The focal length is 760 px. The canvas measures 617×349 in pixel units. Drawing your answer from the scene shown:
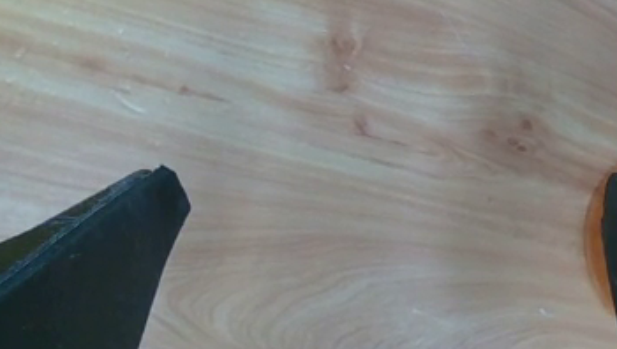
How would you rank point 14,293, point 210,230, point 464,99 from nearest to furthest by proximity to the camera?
1. point 14,293
2. point 210,230
3. point 464,99

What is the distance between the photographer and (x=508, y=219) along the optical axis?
0.339 metres

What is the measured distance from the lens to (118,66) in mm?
317

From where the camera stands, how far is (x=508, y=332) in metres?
0.335

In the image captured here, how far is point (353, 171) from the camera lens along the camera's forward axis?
330 millimetres

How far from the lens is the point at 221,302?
12.48 inches

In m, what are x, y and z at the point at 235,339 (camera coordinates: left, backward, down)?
(0.028, -0.317, 0.065)

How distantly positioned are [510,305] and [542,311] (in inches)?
0.61

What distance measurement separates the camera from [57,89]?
313mm

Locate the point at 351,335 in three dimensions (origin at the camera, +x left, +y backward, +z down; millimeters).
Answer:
(-19, -324, 66)

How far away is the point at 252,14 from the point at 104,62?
64mm

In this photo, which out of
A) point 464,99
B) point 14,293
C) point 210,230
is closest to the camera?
point 14,293

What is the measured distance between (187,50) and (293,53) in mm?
44

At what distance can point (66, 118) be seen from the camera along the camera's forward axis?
0.313 metres

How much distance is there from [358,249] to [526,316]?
0.268 feet

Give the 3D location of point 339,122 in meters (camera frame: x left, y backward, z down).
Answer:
(-0.014, -0.330, -0.023)

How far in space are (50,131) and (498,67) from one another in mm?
194

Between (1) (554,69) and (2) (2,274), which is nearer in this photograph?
(2) (2,274)

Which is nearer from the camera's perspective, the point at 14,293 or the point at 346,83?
the point at 14,293

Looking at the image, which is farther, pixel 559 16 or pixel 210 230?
pixel 559 16

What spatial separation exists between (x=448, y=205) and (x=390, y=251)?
0.033m

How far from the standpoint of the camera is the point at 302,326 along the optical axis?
1.055 feet

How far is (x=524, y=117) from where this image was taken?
0.344 metres
